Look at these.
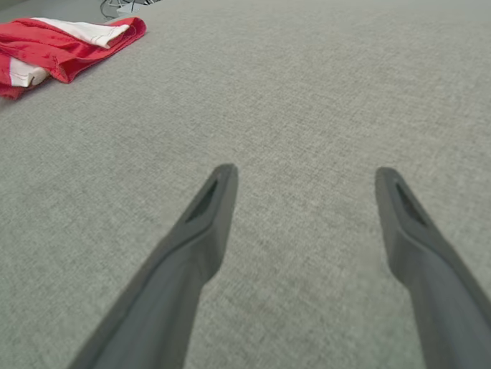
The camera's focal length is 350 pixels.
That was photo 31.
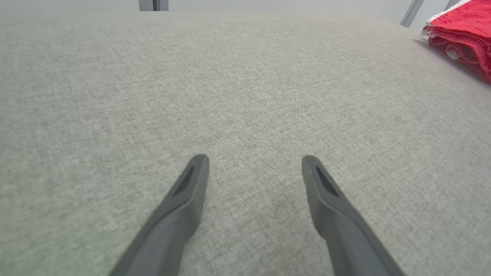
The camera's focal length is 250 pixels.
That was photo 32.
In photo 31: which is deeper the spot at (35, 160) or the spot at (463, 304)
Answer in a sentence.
Between the spot at (35, 160) and the spot at (463, 304), the greater distance from the camera belongs to the spot at (35, 160).
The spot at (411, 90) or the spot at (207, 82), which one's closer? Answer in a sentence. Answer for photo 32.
Of the spot at (207, 82) and the spot at (411, 90), the shallower in depth is the spot at (207, 82).
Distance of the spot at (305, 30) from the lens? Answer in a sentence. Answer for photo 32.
The camera sees the spot at (305, 30) at a depth of 272 millimetres.
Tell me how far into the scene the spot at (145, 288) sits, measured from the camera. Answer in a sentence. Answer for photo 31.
Measured from the camera, the spot at (145, 288) is 73 millimetres away.
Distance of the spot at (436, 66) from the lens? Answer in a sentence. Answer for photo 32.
Seen from the camera, the spot at (436, 66) lies at a depth of 278 millimetres.
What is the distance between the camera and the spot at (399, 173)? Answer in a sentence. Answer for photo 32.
Along the camera's viewing axis, the spot at (399, 173) is 137 millimetres out.
